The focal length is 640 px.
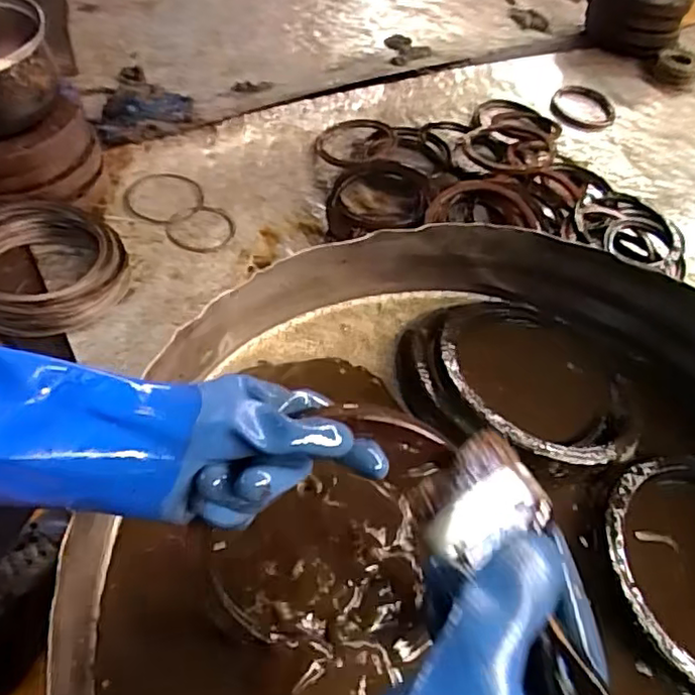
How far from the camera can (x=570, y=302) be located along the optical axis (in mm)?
584

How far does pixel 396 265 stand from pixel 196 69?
0.895 meters

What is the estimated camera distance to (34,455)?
0.314 metres

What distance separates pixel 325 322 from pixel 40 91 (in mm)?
564

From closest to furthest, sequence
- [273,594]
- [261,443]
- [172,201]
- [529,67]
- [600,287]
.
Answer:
[261,443]
[273,594]
[600,287]
[172,201]
[529,67]

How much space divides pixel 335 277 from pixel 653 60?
119.3 centimetres

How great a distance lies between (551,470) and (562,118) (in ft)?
3.224

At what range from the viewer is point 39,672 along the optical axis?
65.9 cm

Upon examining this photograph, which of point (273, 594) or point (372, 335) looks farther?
point (372, 335)

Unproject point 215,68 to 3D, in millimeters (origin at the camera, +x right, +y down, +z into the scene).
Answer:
(-262, -554, 1263)

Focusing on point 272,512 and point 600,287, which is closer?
point 272,512

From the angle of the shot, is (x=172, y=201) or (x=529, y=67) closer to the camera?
(x=172, y=201)

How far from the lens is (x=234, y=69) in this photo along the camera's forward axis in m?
1.259

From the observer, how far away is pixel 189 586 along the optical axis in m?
0.458

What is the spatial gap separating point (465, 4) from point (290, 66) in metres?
0.494

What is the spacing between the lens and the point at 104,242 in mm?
899

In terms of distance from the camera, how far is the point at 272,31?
1.365 meters

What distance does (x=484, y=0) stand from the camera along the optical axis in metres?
1.479

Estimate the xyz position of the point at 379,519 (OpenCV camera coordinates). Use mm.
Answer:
(24, 129, 480)

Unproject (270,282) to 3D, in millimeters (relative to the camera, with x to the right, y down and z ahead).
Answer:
(-64, -54, 536)

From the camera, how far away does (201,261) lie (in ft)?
3.130

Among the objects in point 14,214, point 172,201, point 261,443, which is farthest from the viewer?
point 172,201

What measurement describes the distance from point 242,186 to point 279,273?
0.585m
